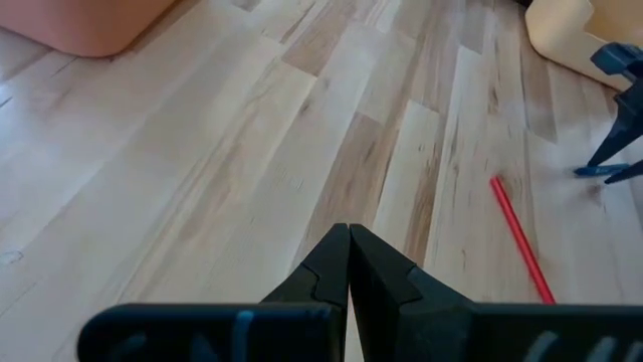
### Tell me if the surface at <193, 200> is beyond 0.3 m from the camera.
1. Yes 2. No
2. No

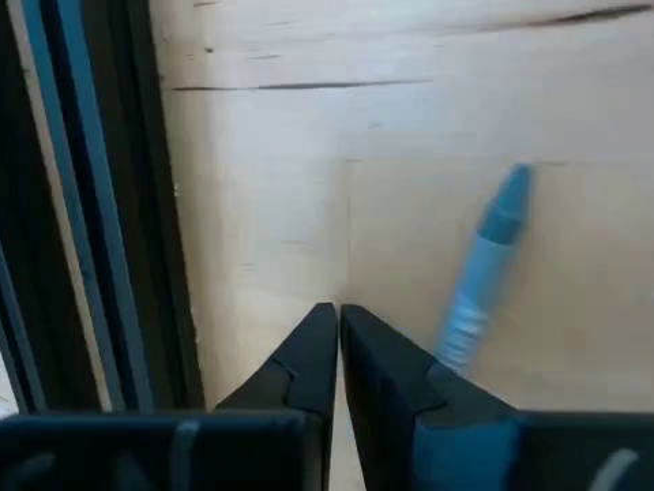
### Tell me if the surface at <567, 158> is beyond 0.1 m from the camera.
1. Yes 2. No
2. No

